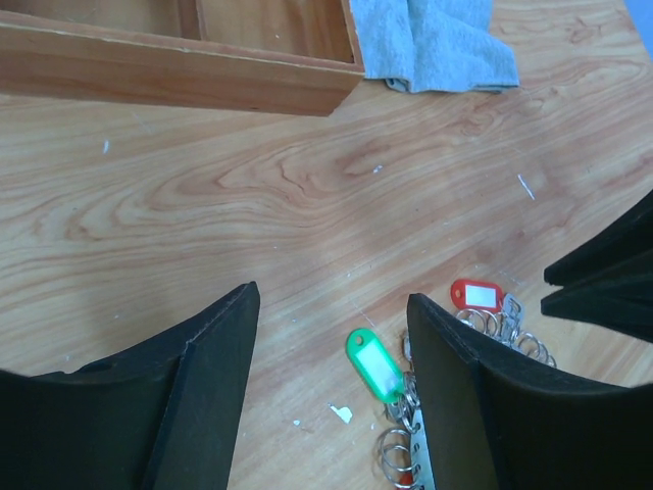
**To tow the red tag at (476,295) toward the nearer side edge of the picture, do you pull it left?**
no

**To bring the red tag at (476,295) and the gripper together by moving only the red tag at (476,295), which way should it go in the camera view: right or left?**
left

